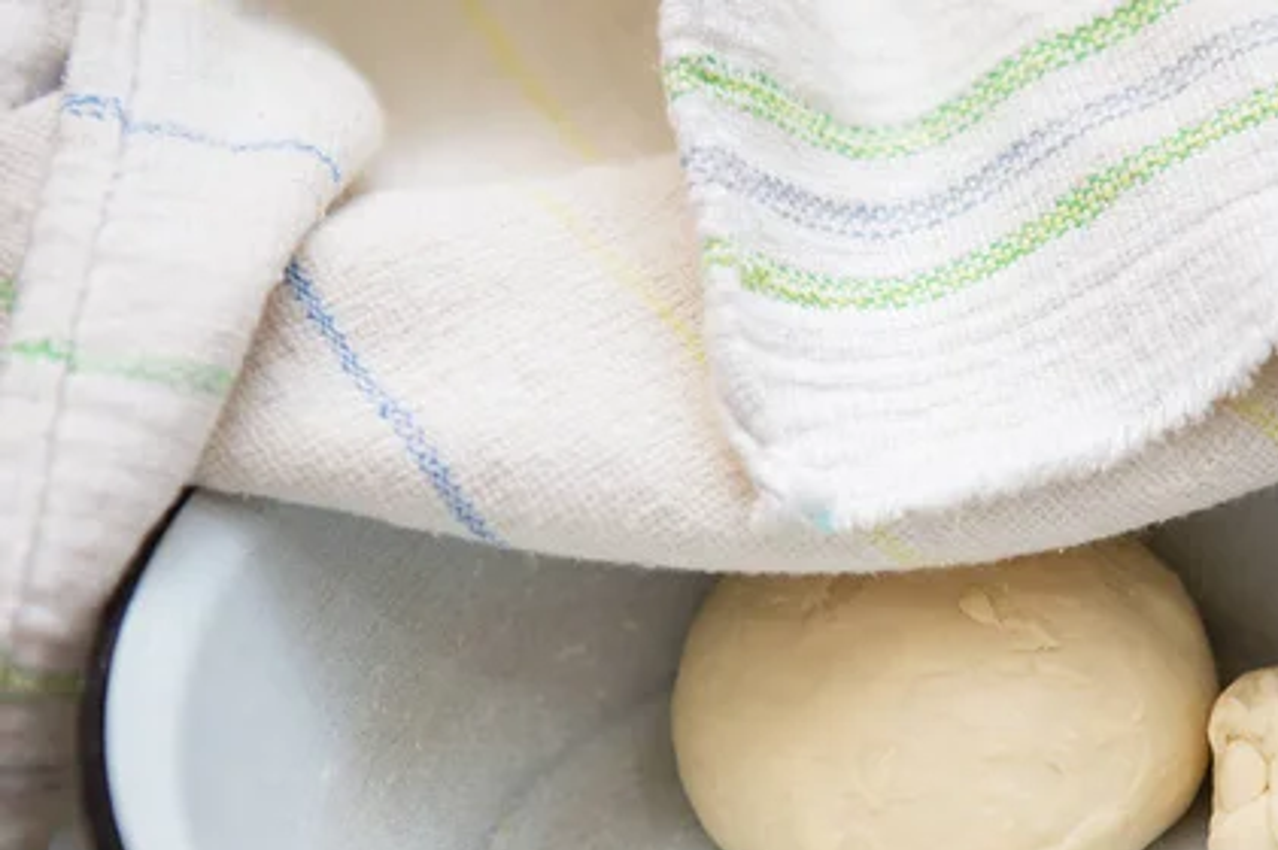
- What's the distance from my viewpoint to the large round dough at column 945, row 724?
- around 57.9 centimeters
